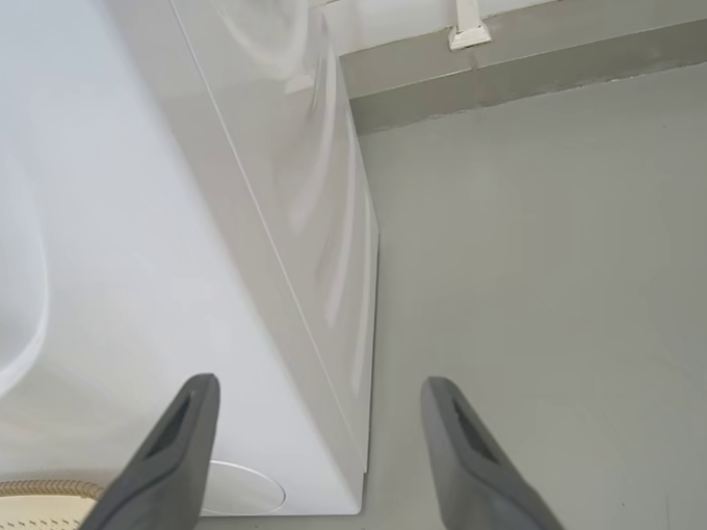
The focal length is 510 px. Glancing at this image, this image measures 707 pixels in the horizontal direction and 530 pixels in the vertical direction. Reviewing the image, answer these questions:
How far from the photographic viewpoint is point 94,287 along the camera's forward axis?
0.745 ft

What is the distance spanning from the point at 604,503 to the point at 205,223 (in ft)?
1.104

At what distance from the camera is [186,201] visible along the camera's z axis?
0.194 metres

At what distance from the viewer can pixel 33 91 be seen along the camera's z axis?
171mm

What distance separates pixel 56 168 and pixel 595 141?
0.622 meters

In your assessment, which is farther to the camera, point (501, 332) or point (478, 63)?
point (478, 63)

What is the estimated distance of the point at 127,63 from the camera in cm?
16.3

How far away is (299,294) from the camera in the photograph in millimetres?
293

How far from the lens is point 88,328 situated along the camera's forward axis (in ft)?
0.810

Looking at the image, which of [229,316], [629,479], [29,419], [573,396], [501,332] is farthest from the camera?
[501,332]

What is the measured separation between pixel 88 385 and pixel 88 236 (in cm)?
11.8

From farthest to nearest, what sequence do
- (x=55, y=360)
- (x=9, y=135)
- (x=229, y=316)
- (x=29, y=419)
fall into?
(x=29, y=419)
(x=55, y=360)
(x=229, y=316)
(x=9, y=135)

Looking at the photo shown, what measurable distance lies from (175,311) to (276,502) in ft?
0.712

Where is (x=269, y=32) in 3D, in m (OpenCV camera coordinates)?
(-0.048, -0.133, 0.299)

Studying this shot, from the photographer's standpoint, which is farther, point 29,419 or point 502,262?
point 502,262

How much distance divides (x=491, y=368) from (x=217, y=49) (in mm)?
352

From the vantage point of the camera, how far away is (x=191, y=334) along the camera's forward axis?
24.3cm

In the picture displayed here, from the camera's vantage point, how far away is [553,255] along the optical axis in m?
0.539

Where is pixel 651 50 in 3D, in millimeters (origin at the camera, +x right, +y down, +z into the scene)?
(386, -278, 716)

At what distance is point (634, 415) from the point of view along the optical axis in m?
0.400

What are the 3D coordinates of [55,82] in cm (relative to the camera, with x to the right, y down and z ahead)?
(-10.0, -6.2, 16.7)

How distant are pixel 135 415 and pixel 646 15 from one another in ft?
2.605

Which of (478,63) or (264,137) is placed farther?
(478,63)
